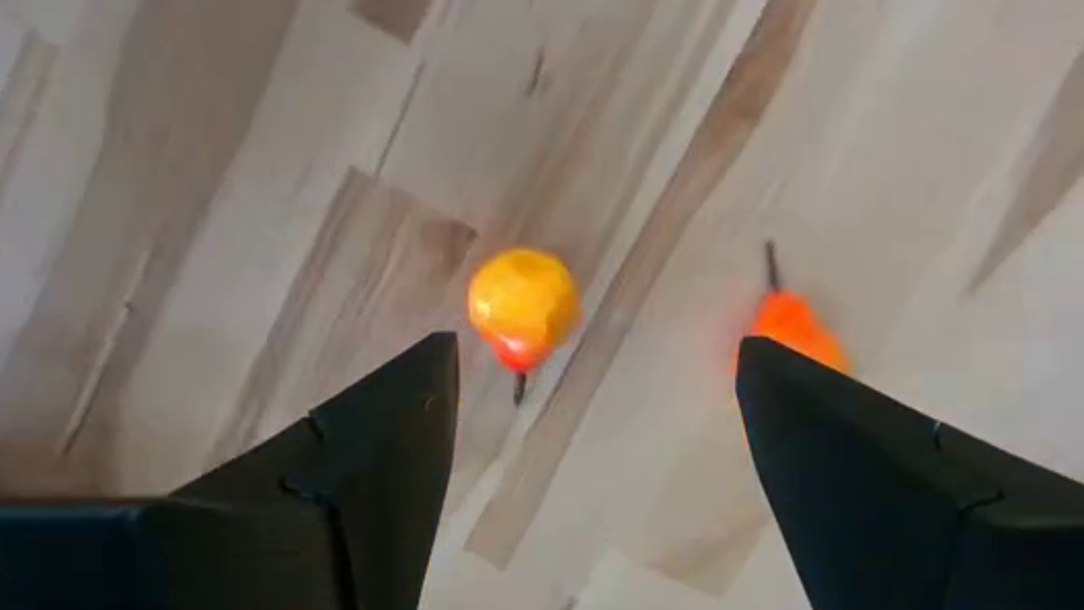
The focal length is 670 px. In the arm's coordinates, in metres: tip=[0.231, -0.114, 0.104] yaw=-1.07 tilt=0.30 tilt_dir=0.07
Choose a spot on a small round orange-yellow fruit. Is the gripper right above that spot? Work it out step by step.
Small round orange-yellow fruit: at (524, 300)
Where the gripper would land: (538, 307)
Error right in the picture ≈ -0.004 m
Error up in the picture ≈ 0.002 m
Picture right, in the arm's axes = (cos(yaw), sin(yaw)) = (cos(-1.07), sin(-1.07)) = (0.480, -0.877)
Picture up, in the arm's axes = (-sin(yaw), cos(yaw)) = (0.877, 0.480)
Move = error right × picture right + error up × picture up = -0.004 × (0.480, -0.877) + 0.002 × (0.877, 0.480) = (0.000, 0.004) m
Target = tip + move = (0.231, -0.114) + (0.000, 0.004) = (0.231, -0.110) m
Length of the move = √(0.000² + 0.004²) = 0.004 m
Lined up (within 0.02 m)? 0.004 < 0.02, so yes
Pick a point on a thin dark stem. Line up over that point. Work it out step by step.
Thin dark stem: at (772, 265)
Where the gripper would land: (538, 307)
Error right in the picture ≈ 0.075 m
Error up in the picture ≈ 0.008 m
Picture right, in the arm's axes = (cos(yaw), sin(yaw)) = (cos(-1.07), sin(-1.07)) = (0.480, -0.877)
Picture up, in the arm's axes = (-sin(yaw), cos(yaw)) = (0.877, 0.480)
Move = error right × picture right + error up × picture up = 0.075 × (0.480, -0.877) + 0.008 × (0.877, 0.480) = (0.043, -0.062) m
Target = tip + move = (0.231, -0.114) + (0.043, -0.062) = (0.274, -0.176) m
Length of the move = √(0.043² + (-0.062)²) = 0.075 m
Lined up already (within 0.02 m)? 0.075 ≥ 0.02, so no
